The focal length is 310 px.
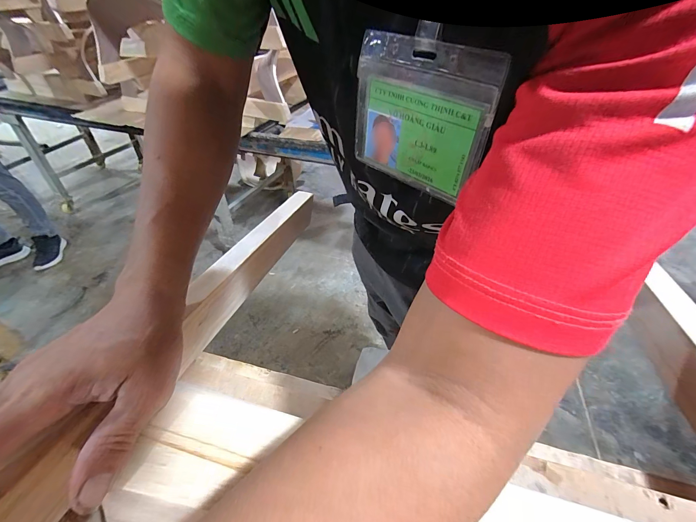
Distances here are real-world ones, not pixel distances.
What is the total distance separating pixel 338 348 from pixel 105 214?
6.786 feet

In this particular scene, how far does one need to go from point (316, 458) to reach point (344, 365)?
1148mm

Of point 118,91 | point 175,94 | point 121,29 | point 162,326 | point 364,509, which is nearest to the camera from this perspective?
point 364,509

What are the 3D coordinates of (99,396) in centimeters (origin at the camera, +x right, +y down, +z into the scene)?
(-16.3, 8.9, 20.1)

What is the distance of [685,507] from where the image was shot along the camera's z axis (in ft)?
0.702

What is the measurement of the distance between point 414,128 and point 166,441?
26.7 cm

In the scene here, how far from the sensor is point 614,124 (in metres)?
0.105

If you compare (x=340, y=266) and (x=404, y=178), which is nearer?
(x=404, y=178)

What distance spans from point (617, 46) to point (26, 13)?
2135 millimetres

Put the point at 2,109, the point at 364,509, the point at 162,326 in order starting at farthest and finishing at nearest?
the point at 2,109, the point at 162,326, the point at 364,509

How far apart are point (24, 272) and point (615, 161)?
8.221 feet

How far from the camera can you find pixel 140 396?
8.12 inches

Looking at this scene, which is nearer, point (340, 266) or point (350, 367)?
point (350, 367)

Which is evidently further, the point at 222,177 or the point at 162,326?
the point at 222,177

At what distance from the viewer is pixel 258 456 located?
0.201 m

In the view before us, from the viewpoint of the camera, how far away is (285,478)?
0.121 meters

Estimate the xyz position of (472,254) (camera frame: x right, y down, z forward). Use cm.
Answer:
(5.2, -0.3, 12.8)

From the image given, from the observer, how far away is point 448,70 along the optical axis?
0.163 meters

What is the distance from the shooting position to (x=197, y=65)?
0.290 meters

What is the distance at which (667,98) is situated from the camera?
101 mm

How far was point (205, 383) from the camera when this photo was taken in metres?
0.293

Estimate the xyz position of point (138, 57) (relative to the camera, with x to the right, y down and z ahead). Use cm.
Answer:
(-84.3, -82.2, 123.3)

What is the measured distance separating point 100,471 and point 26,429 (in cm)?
4.6
